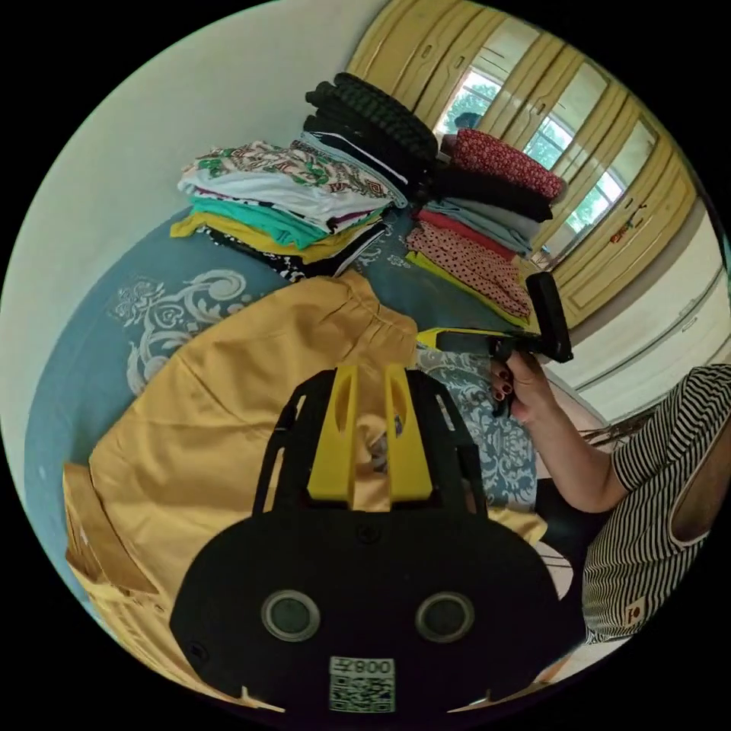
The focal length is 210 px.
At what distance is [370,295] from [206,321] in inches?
11.19

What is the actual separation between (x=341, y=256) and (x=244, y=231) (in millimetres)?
194

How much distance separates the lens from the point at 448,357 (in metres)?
0.386

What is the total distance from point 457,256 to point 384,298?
29.6 cm

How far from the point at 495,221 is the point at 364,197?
0.559 m

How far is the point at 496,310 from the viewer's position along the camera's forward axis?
512 mm

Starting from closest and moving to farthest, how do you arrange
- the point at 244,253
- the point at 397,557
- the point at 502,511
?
1. the point at 397,557
2. the point at 502,511
3. the point at 244,253

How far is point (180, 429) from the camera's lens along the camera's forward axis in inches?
7.54

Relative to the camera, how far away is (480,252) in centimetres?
58.1

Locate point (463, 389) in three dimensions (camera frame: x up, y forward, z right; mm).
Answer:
(-28, 365, 170)

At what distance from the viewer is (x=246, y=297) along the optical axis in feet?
1.028

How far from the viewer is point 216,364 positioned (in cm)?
23.9

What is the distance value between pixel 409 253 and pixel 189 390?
55.2 centimetres

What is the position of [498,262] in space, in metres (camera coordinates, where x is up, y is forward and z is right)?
(0.387, 0.605, 0.449)

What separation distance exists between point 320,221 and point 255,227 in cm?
12.7

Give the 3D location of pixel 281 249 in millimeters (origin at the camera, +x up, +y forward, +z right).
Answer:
(210, 309, -149)

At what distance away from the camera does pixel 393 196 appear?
447 mm

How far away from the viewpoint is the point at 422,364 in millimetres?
358

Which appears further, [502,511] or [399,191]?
[399,191]

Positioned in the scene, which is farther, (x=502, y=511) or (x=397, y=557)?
(x=502, y=511)

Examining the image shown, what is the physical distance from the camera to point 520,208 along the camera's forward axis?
492 millimetres

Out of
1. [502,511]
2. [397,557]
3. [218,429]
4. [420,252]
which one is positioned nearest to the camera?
[397,557]

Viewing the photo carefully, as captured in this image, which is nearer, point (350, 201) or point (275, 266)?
point (350, 201)
